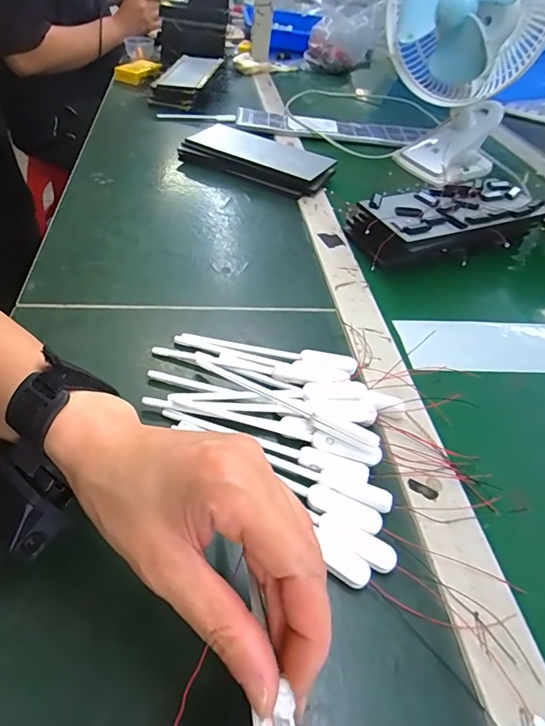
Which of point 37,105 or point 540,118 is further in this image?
point 37,105

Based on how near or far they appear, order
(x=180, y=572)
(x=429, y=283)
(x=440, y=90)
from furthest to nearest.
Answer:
(x=440, y=90) → (x=429, y=283) → (x=180, y=572)

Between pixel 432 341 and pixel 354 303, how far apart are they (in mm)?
76

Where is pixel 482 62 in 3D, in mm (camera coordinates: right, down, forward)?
(238, -353, 531)

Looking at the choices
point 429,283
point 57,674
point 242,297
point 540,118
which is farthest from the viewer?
point 540,118

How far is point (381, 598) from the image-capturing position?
0.28 meters

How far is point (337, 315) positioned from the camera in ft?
1.45

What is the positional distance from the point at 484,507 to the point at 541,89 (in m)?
0.91

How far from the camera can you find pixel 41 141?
110.3cm

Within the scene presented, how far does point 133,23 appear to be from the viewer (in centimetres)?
98.6

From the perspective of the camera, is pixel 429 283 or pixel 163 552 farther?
pixel 429 283

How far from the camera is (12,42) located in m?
0.89

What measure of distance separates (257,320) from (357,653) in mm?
249

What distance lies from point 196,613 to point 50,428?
0.355 feet

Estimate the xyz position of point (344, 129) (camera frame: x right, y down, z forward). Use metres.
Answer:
(0.111, -0.382, 0.721)

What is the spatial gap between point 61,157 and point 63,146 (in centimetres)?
3.0

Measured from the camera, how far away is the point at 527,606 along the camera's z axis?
300mm

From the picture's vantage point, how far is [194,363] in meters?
0.37

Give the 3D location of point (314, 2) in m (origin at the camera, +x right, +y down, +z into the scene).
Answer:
(0.147, -1.306, 1.536)

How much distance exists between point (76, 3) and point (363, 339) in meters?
1.13

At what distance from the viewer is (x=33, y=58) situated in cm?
90.7

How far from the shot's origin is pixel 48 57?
3.012 ft
